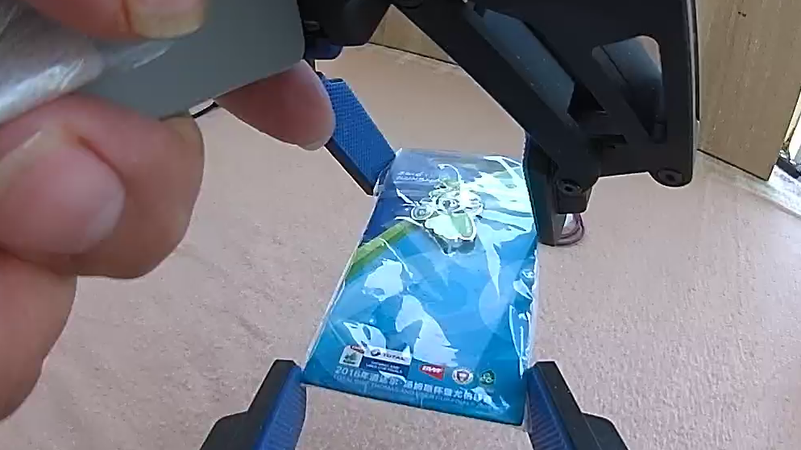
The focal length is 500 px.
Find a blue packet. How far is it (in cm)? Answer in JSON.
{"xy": [429, 319], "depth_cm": 12.9}
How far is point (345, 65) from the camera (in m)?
0.526
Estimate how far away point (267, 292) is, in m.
0.259
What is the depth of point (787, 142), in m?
0.447
